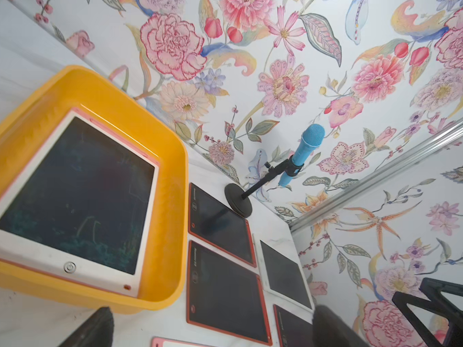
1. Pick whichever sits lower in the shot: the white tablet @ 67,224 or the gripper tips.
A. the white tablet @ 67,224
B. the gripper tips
B.
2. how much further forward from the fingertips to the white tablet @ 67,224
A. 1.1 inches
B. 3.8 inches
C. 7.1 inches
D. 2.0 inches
C.
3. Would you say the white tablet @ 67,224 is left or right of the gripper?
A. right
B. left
B.
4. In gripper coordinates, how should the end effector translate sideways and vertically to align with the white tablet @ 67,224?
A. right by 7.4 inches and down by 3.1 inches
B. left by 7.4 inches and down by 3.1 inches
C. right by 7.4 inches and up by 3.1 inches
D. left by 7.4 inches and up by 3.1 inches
B.
